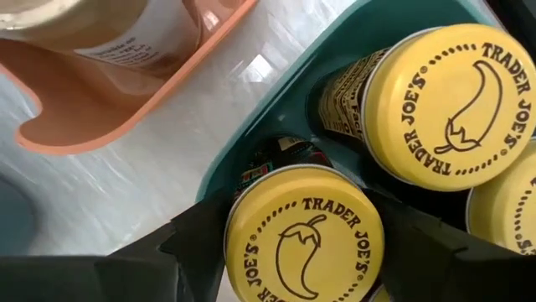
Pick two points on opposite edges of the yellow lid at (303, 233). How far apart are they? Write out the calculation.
Physical size ≈ 4.5 cm
Edges: (227, 233), (383, 233)
Size in the image = 383 - 227 = 156 px
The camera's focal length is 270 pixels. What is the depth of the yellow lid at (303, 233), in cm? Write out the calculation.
Depth = focal length · physical size / size in the image = 270 · 4.5 / 156 = 7.8 cm
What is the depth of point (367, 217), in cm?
7.8
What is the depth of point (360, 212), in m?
0.08
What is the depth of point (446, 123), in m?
0.08
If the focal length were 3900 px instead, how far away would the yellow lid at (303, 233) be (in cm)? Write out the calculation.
Depth = focal length · physical size / size in the image = 3900 · 4.5 / 156 = 112.5 cm
